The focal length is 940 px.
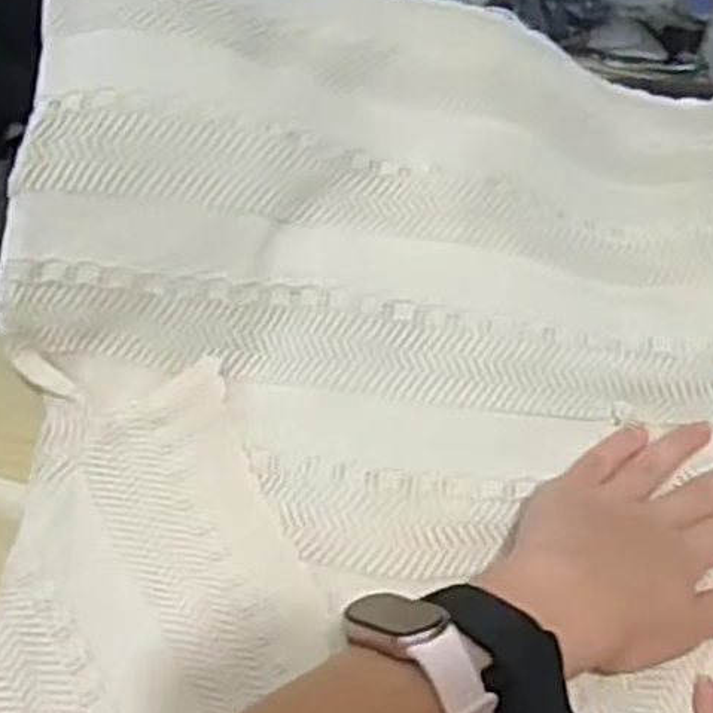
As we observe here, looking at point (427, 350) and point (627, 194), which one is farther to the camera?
point (627, 194)

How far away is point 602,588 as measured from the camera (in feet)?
1.167

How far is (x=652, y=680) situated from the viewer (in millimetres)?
402

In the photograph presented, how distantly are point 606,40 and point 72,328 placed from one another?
1.302 ft

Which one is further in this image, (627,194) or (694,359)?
(627,194)

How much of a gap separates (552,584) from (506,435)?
4.49 inches

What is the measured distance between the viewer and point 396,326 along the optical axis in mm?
447

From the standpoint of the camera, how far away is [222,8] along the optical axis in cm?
45.9

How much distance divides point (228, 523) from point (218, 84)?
204mm

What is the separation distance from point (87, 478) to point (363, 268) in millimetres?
162

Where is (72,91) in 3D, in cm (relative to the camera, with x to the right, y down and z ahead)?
(-13.3, -12.4, 42.9)

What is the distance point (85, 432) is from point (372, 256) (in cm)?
16.0

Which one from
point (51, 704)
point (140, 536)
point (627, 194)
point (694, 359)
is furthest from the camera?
point (627, 194)

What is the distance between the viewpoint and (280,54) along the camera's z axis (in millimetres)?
467

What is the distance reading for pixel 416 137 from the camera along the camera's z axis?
47.9 centimetres

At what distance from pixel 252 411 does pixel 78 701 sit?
145 mm

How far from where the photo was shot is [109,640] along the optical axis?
0.390 metres

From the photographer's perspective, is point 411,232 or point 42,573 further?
point 411,232

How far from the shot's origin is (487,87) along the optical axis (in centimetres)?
51.0

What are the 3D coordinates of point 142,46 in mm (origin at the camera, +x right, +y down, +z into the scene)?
(-102, -146, 435)

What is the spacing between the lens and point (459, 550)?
0.422 meters

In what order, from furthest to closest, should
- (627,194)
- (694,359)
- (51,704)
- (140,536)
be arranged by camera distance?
(627,194)
(694,359)
(140,536)
(51,704)

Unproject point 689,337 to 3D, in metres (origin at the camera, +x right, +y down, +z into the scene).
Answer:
(0.159, -0.010, 0.460)
